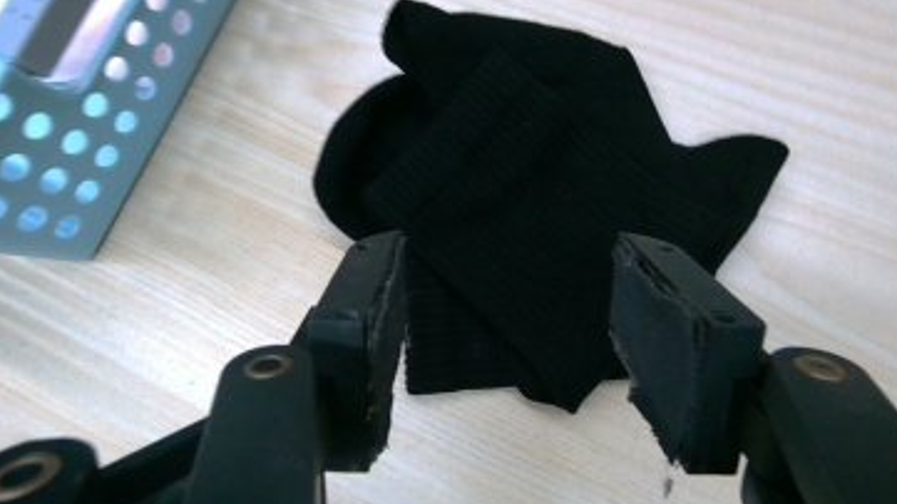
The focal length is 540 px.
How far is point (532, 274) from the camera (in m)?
0.18
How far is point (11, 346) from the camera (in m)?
0.22
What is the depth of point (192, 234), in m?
0.22
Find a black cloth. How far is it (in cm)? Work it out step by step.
Position in the image: (503, 152)
Opposite edges: (428, 391), (609, 46)
Size in the image = √((609 - 428)² + (391 - 46)²) = 390 px
Actual size ≈ 14.3 cm
Distance = focal length · actual size / size in the image = 540 · 14.3 / 390 = 19.8 cm
